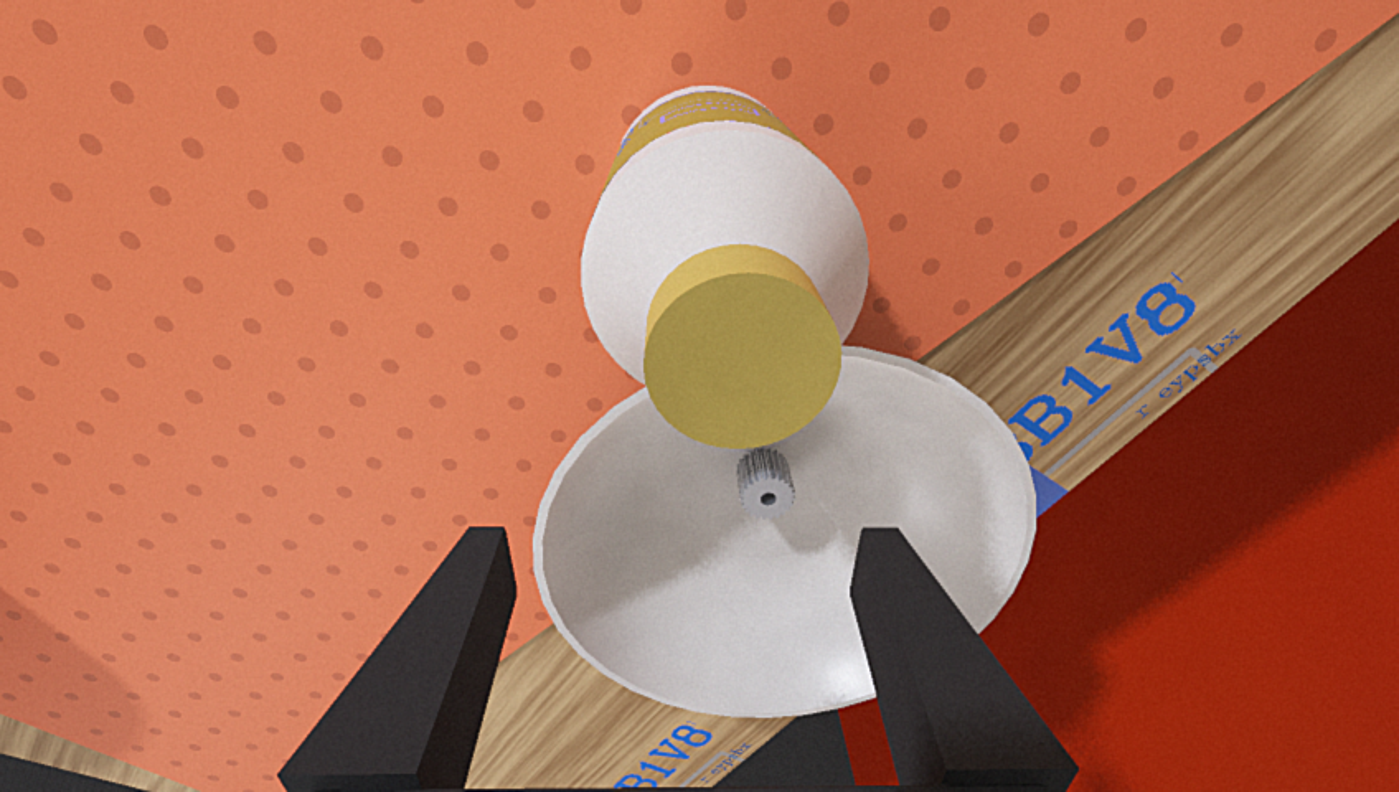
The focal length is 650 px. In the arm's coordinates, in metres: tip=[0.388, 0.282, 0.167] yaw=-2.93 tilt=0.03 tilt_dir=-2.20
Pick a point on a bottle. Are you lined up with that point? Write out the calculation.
Bottle: at (725, 268)
Where the gripper would land: (678, 305)
Offset right in the image ≈ 0.005 m
Offset up in the image ≈ 0.053 m
Image right, in the arm's axes = (cos(yaw), sin(yaw)) = (cos(-2.93), sin(-2.93)) = (-0.978, -0.210)
Image up, in the arm's axes = (-sin(yaw), cos(yaw)) = (0.210, -0.978)
Move = offset right · image right + offset up · image up = 0.005 · (-0.978, -0.210) + 0.053 · (0.210, -0.978) = (0.006, -0.053) m
Target = tip + move = (0.388, 0.282) + (0.006, -0.053) = (0.394, 0.229) m
Length of the move = √(0.006² + (-0.053)²) = 0.053 m
Lined up (within 0.02 m)? 0.053 ≥ 0.02, so no
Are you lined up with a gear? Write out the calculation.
Gear: at (764, 484)
Where the gripper would land: (678, 305)
Offset right in the image ≈ 0.031 m
Offset up in the image ≈ -0.058 m
Image right, in the arm's axes = (cos(yaw), sin(yaw)) = (cos(-2.93), sin(-2.93)) = (-0.978, -0.210)
Image up, in the arm's axes = (-sin(yaw), cos(yaw)) = (0.210, -0.978)
Move = offset right · image right + offset up · image up = 0.031 · (-0.978, -0.210) + (-0.058) · (0.210, -0.978) = (-0.042, 0.050) m
Target = tip + move = (0.388, 0.282) + (-0.042, 0.050) = (0.346, 0.332) m
Length of the move = √((-0.042)² + 0.050²) = 0.065 m
Lined up (within 0.02 m)? 0.065 ≥ 0.02, so no
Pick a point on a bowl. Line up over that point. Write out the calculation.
Bowl: at (776, 588)
Where the gripper would land: (678, 305)
Offset right in the image ≈ 0.042 m
Offset up in the image ≈ -0.126 m
Image right, in the arm's axes = (cos(yaw), sin(yaw)) = (cos(-2.93), sin(-2.93)) = (-0.978, -0.210)
Image up, in the arm's axes = (-sin(yaw), cos(yaw)) = (0.210, -0.978)
Move = offset right · image right + offset up · image up = 0.042 · (-0.978, -0.210) + (-0.126) · (0.210, -0.978) = (-0.068, 0.114) m
Target = tip + move = (0.388, 0.282) + (-0.068, 0.114) = (0.320, 0.396) m
Length of the move = √((-0.068)² + 0.114²) = 0.133 m
Lined up already (within 0.02 m)? 0.133 ≥ 0.02, so no
